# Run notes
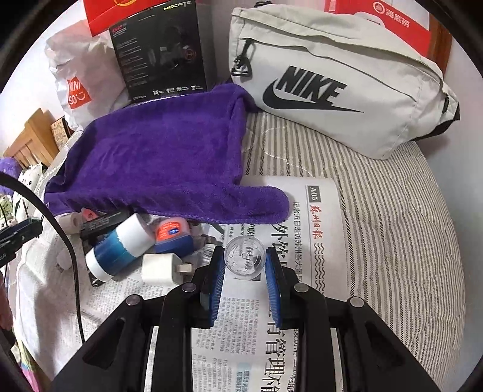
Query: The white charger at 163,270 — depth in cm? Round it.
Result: 13
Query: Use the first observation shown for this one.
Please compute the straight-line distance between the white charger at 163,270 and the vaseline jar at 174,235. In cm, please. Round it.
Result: 3
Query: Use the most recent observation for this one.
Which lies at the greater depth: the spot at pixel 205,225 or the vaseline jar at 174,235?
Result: spot at pixel 205,225
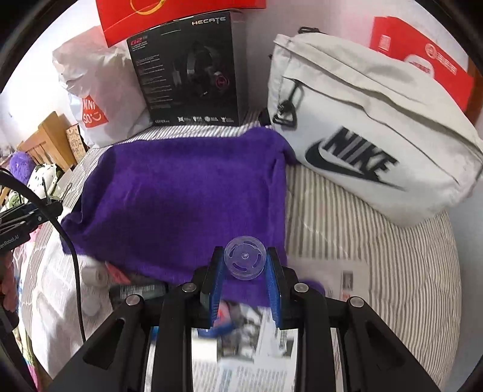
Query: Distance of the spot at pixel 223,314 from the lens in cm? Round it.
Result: 15
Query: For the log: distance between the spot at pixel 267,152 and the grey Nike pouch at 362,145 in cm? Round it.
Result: 13
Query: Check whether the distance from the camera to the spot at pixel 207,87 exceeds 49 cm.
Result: no
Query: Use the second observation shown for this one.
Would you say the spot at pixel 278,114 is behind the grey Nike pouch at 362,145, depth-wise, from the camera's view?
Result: yes
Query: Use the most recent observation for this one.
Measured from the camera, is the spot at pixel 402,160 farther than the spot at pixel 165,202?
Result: no
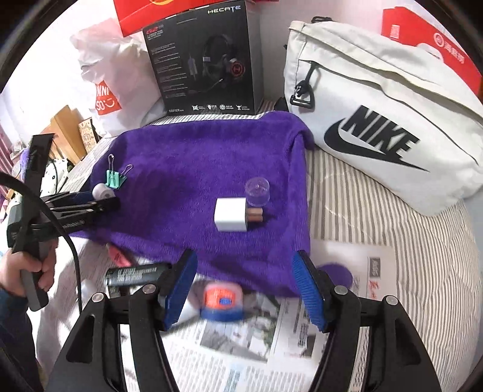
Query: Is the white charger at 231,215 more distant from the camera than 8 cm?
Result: yes
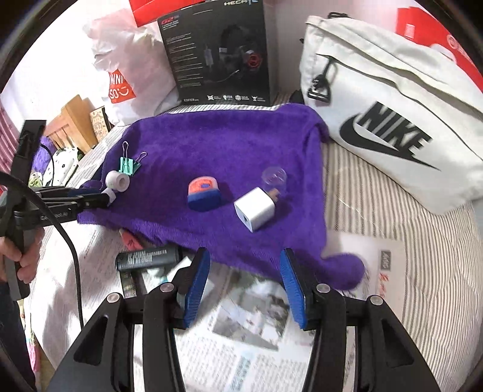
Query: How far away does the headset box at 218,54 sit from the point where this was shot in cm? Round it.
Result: 25
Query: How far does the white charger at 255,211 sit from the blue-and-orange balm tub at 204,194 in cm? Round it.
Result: 6
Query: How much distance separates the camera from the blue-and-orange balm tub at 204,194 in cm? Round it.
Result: 19
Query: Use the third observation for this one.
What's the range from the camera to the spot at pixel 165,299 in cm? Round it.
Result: 7
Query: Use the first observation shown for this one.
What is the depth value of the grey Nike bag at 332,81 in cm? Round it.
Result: 18
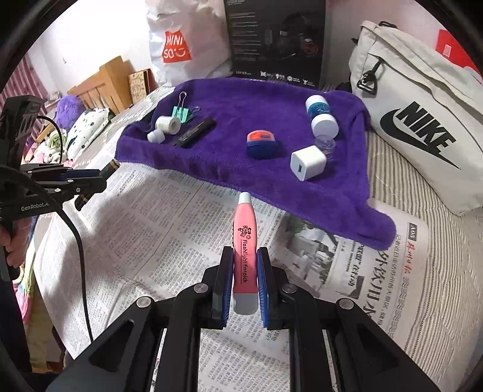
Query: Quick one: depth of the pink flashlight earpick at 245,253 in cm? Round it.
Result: 12
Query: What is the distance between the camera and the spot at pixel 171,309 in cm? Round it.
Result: 7
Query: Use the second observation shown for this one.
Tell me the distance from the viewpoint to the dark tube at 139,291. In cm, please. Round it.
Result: 16
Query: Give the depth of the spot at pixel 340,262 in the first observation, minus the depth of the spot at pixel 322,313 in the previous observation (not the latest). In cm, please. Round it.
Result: 9
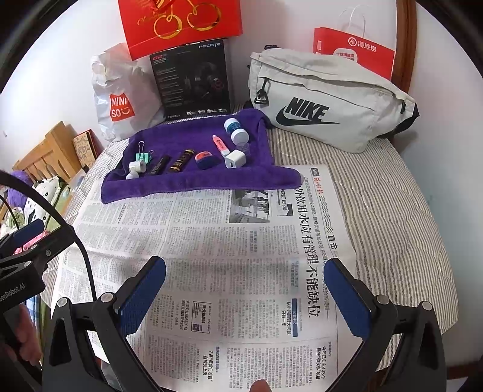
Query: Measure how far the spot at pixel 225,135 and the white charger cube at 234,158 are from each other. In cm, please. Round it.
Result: 13
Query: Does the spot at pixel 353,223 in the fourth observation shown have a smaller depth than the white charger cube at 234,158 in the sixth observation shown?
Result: yes
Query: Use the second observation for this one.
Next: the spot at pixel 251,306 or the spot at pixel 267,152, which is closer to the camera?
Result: spot at pixel 251,306
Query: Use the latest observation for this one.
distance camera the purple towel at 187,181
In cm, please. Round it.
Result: 30
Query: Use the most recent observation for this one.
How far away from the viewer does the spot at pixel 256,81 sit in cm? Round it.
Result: 37
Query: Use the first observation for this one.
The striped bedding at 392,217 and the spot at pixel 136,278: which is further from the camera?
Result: striped bedding at 392,217
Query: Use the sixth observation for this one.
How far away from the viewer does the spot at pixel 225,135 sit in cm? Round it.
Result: 42
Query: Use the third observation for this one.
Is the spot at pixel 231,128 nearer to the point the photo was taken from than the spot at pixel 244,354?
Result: no
